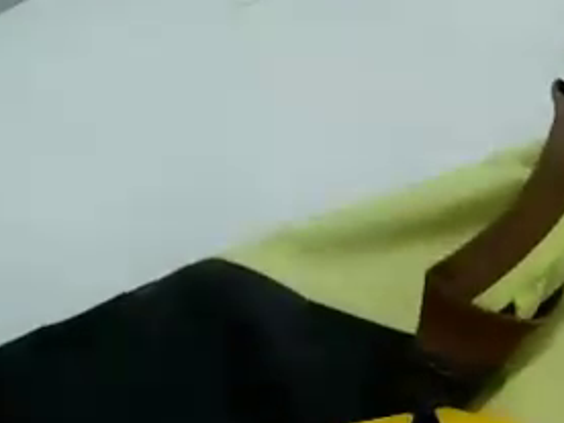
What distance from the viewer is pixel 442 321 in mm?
120

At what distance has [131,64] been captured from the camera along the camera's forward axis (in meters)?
0.340

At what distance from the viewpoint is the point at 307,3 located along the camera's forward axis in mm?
365

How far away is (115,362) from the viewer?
14.0cm

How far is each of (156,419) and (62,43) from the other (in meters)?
0.457

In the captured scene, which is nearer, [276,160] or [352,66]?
[276,160]

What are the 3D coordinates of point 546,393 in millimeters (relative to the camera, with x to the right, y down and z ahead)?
(86, 63, 118)

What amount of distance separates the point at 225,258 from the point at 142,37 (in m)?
0.299

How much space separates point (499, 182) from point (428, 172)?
43 millimetres

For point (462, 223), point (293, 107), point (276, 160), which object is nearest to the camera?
point (462, 223)

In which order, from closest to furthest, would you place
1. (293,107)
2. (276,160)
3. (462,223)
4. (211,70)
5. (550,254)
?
(550,254)
(462,223)
(276,160)
(293,107)
(211,70)

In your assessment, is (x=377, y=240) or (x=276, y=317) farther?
(x=377, y=240)

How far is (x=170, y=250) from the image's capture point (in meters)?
0.195

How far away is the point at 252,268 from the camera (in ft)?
0.536

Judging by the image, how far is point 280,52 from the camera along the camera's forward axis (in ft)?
0.991

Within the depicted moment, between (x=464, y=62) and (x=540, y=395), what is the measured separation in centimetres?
22.2

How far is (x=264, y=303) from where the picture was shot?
144 millimetres

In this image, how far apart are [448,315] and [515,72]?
0.206 meters

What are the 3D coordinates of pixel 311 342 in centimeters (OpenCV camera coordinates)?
(0.8, 4.2, 13.5)

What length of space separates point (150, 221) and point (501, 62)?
0.795 ft

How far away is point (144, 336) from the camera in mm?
144

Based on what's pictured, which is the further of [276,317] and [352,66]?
[352,66]

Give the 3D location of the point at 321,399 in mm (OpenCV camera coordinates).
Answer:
(10, 56, 122)
